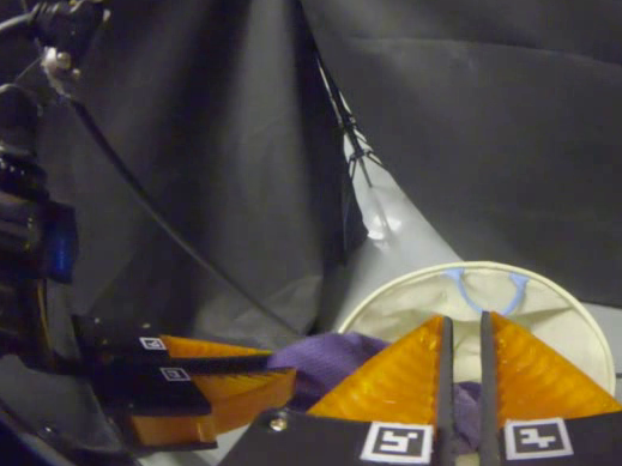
Between the point at column 356, row 20 and the point at column 598, row 46, the one lying at greater depth is the point at column 356, row 20.
The camera is separated from the point at column 375, row 212 by one thousand ninety-three millimetres.
Of the two, the point at column 537, row 31 and the point at column 544, row 173, the farther is the point at column 544, row 173.
The point at column 490, row 246 and the point at column 375, row 212 are three hundred ninety-four millimetres apart.
Relative to the camera, the point at column 490, row 246 sits at a depth of seven hundred seventy-six millimetres.
